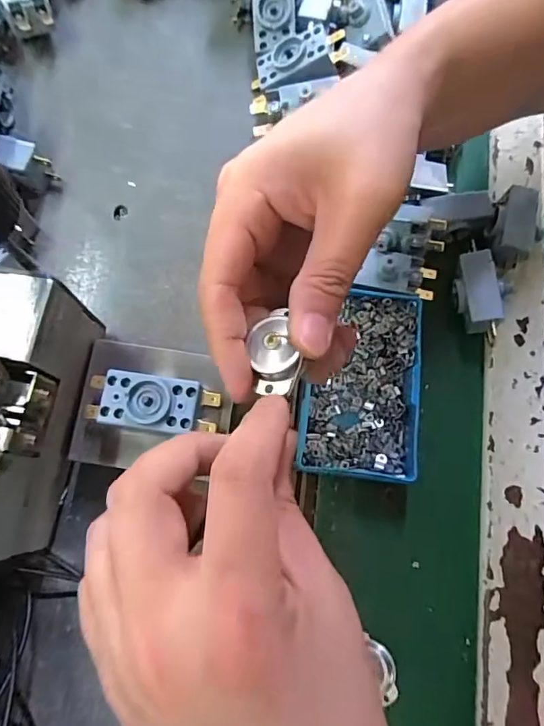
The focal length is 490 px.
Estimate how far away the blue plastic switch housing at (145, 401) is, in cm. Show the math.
Opposite edges: (89, 384), (222, 402)
True span ≈ 6.8 cm
Span in pixels = √((222 − 89)² + (402 − 384)²) = 134 px
Distance from the camera = focal length × true span / span in pixels = 490 × 6.8 / 134 = 24.9 cm
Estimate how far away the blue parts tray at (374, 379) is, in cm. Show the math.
Opposite edges: (367, 289), (357, 478)
True span ≈ 11.9 cm
Span in pixels = √((367 − 357)² + (478 − 289)²) = 189 px
Distance from the camera = focal length × true span / span in pixels = 490 × 11.9 / 189 = 30.9 cm
